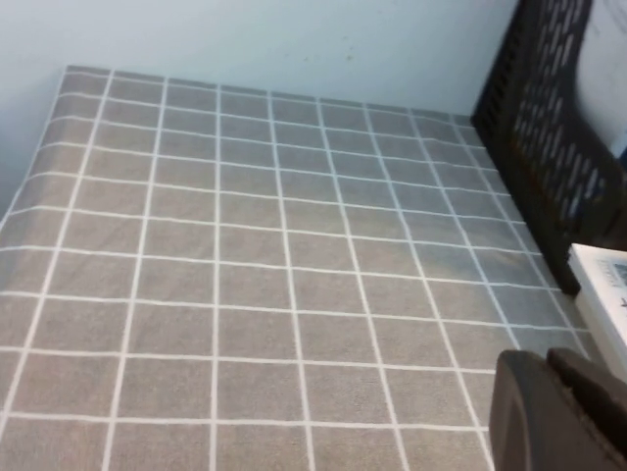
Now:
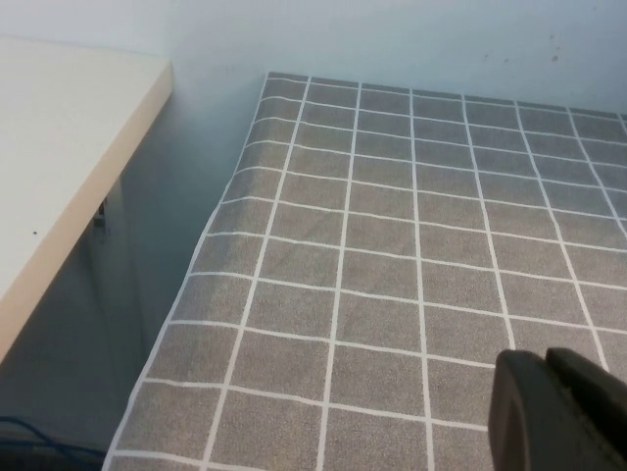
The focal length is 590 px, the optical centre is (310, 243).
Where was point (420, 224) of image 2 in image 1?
[221, 226]
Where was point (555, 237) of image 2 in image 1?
[344, 232]
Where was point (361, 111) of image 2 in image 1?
[166, 108]
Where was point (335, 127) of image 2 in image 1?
[138, 125]
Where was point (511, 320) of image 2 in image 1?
[299, 315]
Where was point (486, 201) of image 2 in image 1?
[285, 199]
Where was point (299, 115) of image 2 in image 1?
[99, 113]
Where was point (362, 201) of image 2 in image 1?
[164, 205]
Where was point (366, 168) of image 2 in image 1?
[169, 169]
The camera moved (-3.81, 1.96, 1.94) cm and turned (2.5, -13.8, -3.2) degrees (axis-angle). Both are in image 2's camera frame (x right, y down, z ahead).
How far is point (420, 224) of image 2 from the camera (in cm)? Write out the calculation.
Match in image 1: (221, 226)
Lens distortion: small
Corrected for the turn = (221, 226) rotated by (-2.5, 13.8, 3.2) degrees = (364, 251)
Disparity in x = 364 - 420 = -56 px
Pixels from centre = 364 - 310 = 54 px
Depth = (focal length * move right - pixels from centre * move ahead) / disparity = (590 * (-3.81) - 54 * 1.94) / (-56) = (-2247.9 - 104.76) / (-56) = -2352.66 / (-56) = 42.0 cm
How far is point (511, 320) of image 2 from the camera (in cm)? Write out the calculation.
Match in image 1: (299, 315)
Lens distortion: small
Corrected for the turn = (299, 315) rotated by (-2.5, 13.8, 3.2) degrees = (439, 347)
Disparity in x = 439 - 511 = -72 px
Pixels from centre = 439 - 310 = 129 px
Depth = (focal length * move right - pixels from centre * move ahead) / disparity = (590 * (-3.81) - 129 * 1.94) / (-72) = (-2247.9 - 250.26) / (-72) = -2498.16 / (-72) = 34.7 cm
